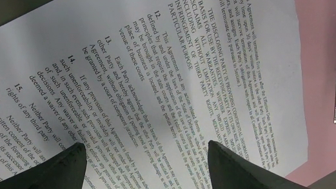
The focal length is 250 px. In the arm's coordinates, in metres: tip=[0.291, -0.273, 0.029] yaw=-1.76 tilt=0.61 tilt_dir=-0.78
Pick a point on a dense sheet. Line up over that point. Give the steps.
Dense sheet: at (147, 57)
Where the gripper would land: (136, 137)
Gap right in the image ≈ 0.007 m
Gap up in the image ≈ 0.050 m
Image right, in the arm's axes = (cos(yaw), sin(yaw)) = (cos(-1.76), sin(-1.76)) = (-0.188, -0.982)
Image up, in the arm's axes = (-sin(yaw), cos(yaw)) = (0.982, -0.188)
Move = gap right × image right + gap up × image up = 0.007 × (-0.188, -0.982) + 0.050 × (0.982, -0.188) = (0.048, -0.016) m
New position = tip + move = (0.291, -0.273) + (0.048, -0.016) = (0.339, -0.289) m
Distance to move = √(0.048² + (-0.016)²) = 0.051 m
Lined up already (within 0.02 m)? 0.051 ≥ 0.02, so no
